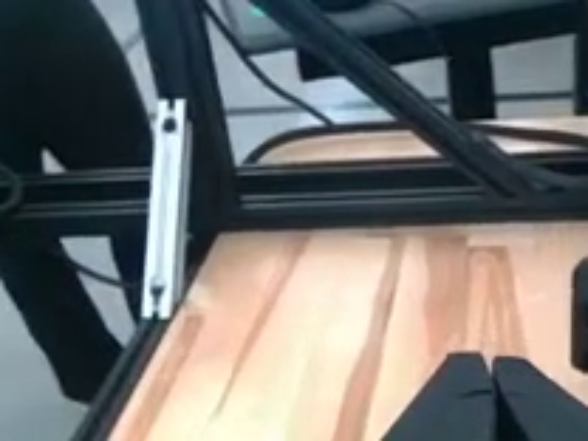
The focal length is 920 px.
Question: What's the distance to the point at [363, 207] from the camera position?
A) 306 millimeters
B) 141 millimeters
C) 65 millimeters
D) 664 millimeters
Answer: D)

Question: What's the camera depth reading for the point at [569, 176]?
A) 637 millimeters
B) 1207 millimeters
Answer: A)

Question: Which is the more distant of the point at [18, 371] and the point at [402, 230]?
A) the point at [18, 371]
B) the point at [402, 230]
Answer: A)

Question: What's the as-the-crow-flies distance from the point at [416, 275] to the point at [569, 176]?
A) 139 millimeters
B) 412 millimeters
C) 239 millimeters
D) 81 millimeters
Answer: A)

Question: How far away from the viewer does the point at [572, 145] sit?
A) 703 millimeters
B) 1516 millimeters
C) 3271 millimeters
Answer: A)

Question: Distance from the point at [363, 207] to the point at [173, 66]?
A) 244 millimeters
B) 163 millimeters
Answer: B)

